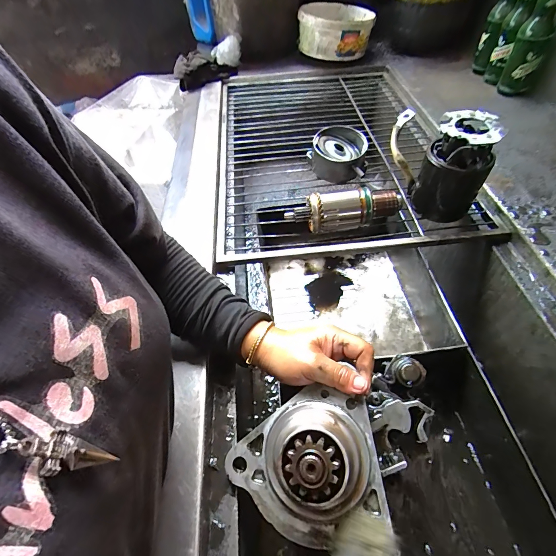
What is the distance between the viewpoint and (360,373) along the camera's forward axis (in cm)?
30.1

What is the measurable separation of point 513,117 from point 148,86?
3.950 ft

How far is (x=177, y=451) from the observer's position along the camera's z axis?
0.299m

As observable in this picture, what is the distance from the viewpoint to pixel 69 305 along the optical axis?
0.520ft

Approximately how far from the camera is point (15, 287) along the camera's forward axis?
140 millimetres

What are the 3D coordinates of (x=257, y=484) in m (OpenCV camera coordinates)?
(-0.019, 0.189, 0.290)

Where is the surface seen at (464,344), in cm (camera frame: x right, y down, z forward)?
(25.0, 8.9, 42.5)

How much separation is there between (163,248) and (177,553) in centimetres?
26.3

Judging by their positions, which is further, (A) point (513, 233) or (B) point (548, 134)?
(B) point (548, 134)

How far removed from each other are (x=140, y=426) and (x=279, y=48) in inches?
39.69

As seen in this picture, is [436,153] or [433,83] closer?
[436,153]

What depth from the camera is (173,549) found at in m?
0.257

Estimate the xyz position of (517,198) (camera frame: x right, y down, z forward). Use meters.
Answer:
(0.363, -0.121, 0.480)

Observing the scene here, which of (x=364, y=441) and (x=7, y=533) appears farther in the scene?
(x=364, y=441)

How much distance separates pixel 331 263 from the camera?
688mm

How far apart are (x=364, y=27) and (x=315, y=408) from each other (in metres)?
0.885

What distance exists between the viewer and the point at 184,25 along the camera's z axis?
1.214 meters

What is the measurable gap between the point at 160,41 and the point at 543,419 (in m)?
1.688

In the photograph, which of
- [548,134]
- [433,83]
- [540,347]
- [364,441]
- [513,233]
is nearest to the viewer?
[364,441]

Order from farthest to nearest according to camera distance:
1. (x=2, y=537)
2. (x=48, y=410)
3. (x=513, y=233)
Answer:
(x=513, y=233)
(x=48, y=410)
(x=2, y=537)

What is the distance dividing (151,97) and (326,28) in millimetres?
741

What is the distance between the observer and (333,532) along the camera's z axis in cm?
26.7

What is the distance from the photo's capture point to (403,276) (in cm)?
62.9
